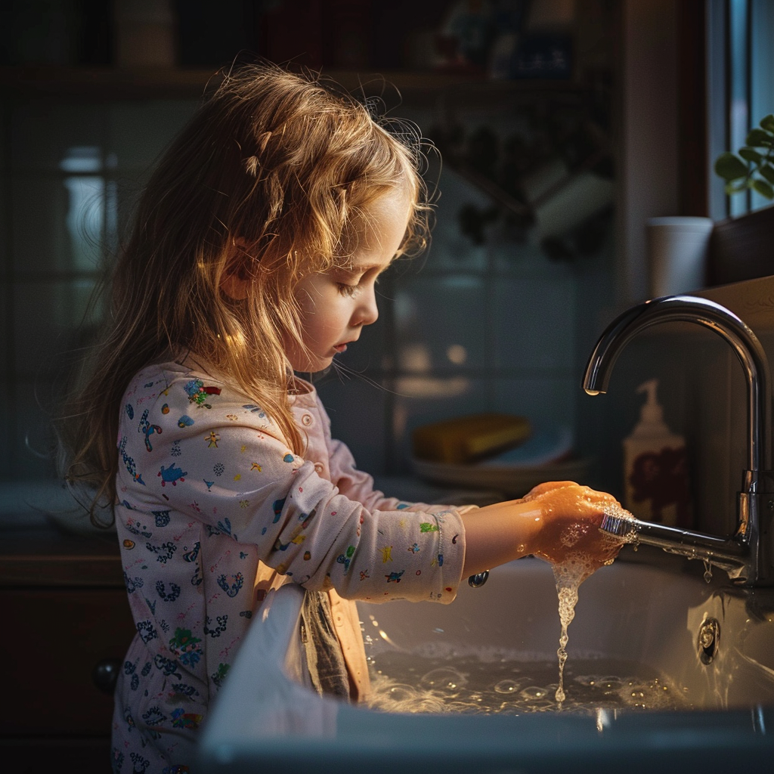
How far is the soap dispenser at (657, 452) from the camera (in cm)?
104.7
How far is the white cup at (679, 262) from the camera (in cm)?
113.4
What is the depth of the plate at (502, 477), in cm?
134.6
